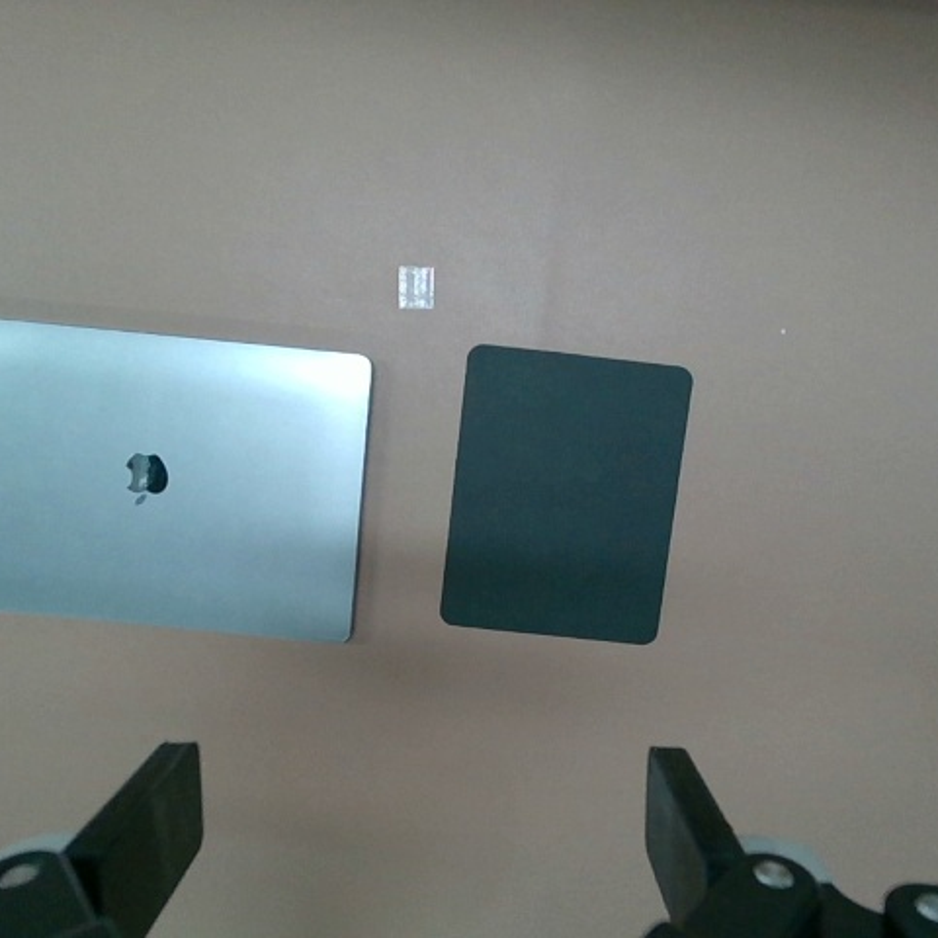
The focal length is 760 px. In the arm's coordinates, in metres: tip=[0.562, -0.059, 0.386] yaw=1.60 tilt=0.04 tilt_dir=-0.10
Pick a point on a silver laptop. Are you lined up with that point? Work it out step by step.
Silver laptop: pixel (161, 479)
Spot straight below the gripper: (462, 492)
Error right in the image ≈ -0.216 m
Error up in the image ≈ 0.014 m
Image right, in the arm's axes = (cos(yaw), sin(yaw)) = (cos(1.60), sin(1.60)) = (-0.029, 1.000)
Image up, in the arm's axes = (-sin(yaw), cos(yaw)) = (-1.000, -0.029)
Move = error right × image right + error up × image up = -0.216 × (-0.029, 1.000) + 0.014 × (-1.000, -0.029) = (-0.008, -0.216) m
New position = tip + move = (0.562, -0.059) + (-0.008, -0.216) = (0.554, -0.275) m
Length of the move = √((-0.008)² + (-0.216)²) = 0.216 m
Lined up (within 0.02 m)? 0.216 ≥ 0.02, so no
